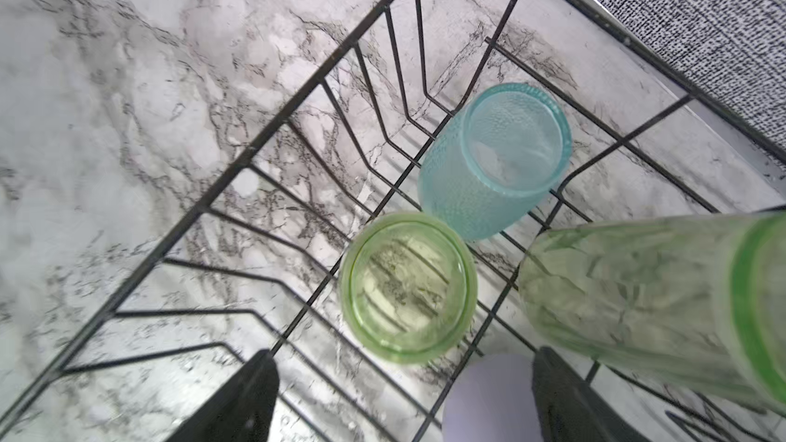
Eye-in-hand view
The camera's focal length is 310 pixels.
- left or right: which way does the tall green cup at (x=670, y=309) go to reach the blue cup at (x=492, y=163)?
- Left
- Direction check: does moving the tall green cup at (x=670, y=309) to the short green cup at (x=408, y=287) mean going left or right in the image?
- Left
- What vertical direction in the picture is the tall green cup at (x=670, y=309) from the blue cup at (x=492, y=163), up or down?
- Down
- To drag the short green cup at (x=408, y=287) across to the blue cup at (x=492, y=163), does it go up or down in the image?
- Up
